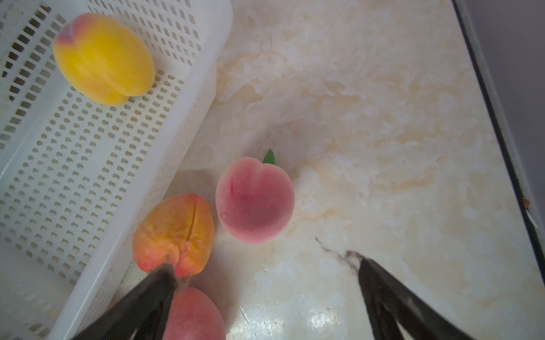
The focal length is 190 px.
* **jaw tip to the yellow peach at (103, 57) distance:** 23.0 cm
* **jaw tip to the white basket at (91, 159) distance:** 26.0 cm
